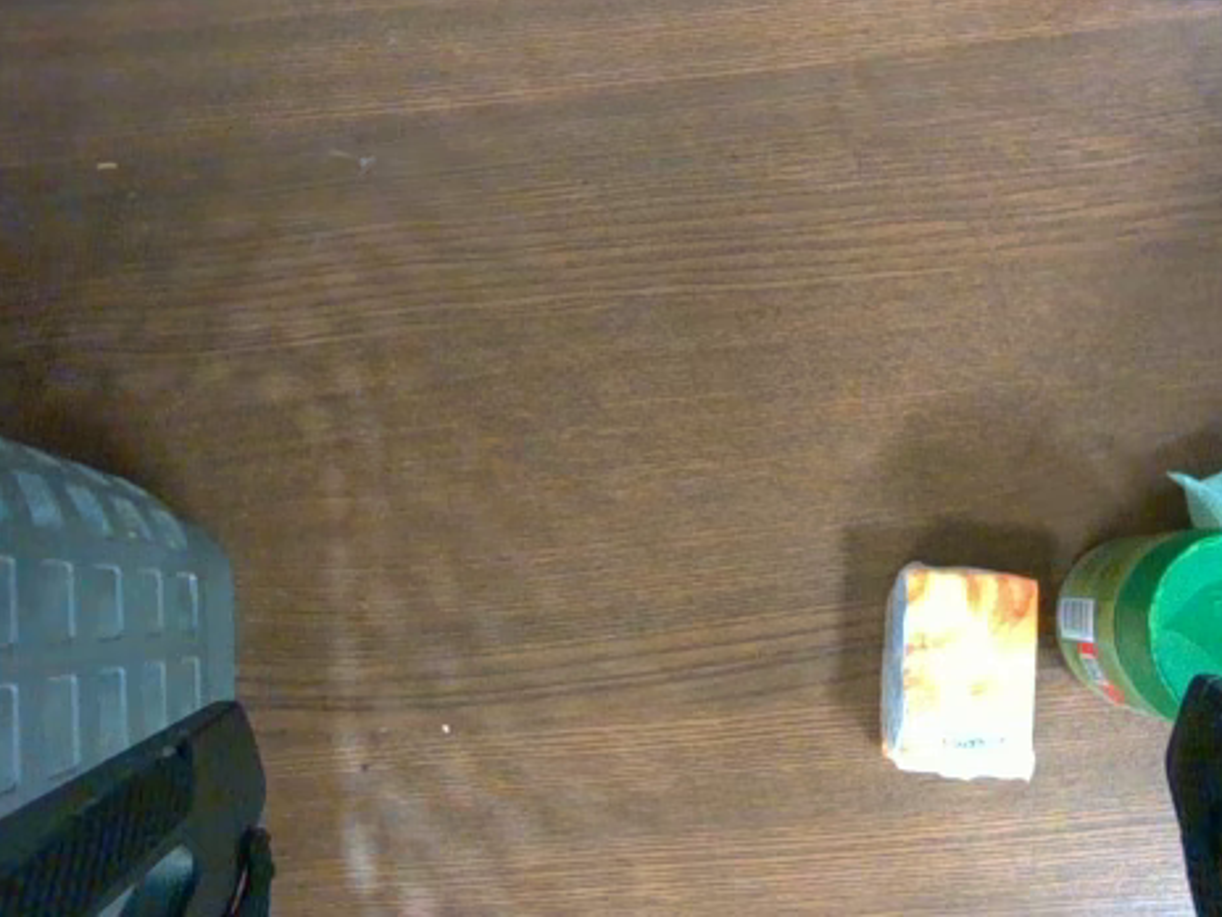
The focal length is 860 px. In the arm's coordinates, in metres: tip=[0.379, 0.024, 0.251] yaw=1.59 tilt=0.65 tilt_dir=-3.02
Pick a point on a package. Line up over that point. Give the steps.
Package: at (959, 670)
Spot straight below the gripper: (741, 648)
Gap right in the picture ≈ 0.082 m
Gap up in the picture ≈ -0.006 m
Picture right, in the arm's axes = (cos(yaw), sin(yaw)) = (cos(1.59), sin(1.59)) = (-0.019, 1.000)
Picture up, in the arm's axes = (-sin(yaw), cos(yaw)) = (-1.000, -0.019)
Move = gap right · picture right + gap up · picture up = 0.082 · (-0.019, 1.000) + (-0.006) · (-1.000, -0.019) = (0.004, 0.082) m
New position = tip + move = (0.379, 0.024) + (0.004, 0.082) = (0.383, 0.106) m
Length of the move = √(0.004² + 0.082²) = 0.082 m
Already lined up (within 0.02 m)? 0.082 ≥ 0.02, so no
